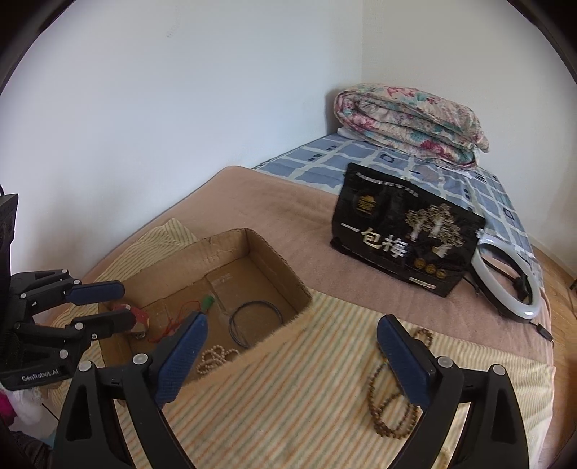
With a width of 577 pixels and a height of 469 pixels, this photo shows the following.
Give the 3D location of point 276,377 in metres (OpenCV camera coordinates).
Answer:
(-0.016, 0.147, 0.228)

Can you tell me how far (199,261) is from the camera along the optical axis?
31.2 centimetres

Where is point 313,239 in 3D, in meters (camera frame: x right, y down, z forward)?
(0.042, -0.021, 0.404)

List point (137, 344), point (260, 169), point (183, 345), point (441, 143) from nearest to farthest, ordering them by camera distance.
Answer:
point (183, 345) < point (137, 344) < point (260, 169) < point (441, 143)

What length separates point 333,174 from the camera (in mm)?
625

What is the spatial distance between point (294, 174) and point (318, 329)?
1.599ft

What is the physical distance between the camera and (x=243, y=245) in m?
0.34

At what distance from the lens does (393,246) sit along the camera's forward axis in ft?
1.03

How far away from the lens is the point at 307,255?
14.69 inches

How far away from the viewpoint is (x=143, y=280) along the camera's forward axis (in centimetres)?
26.5

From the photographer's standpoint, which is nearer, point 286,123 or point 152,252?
point 152,252

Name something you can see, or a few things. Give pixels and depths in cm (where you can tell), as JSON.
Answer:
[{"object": "brown bead necklace", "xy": [393, 393]}, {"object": "pearl strand", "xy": [216, 357]}, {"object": "black snack bag", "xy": [404, 231], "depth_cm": 29.9}, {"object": "open cardboard box", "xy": [274, 267], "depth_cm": 30.0}, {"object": "dark wire hoop", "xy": [256, 323]}, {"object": "red cord", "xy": [207, 302]}]

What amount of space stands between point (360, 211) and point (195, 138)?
17.23 inches

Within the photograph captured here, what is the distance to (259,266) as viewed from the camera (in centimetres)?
33.7

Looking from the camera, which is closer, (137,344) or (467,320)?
(137,344)

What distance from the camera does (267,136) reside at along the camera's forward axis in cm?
68.7

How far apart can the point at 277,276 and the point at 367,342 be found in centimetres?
15.0

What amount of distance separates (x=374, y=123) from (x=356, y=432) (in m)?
1.06
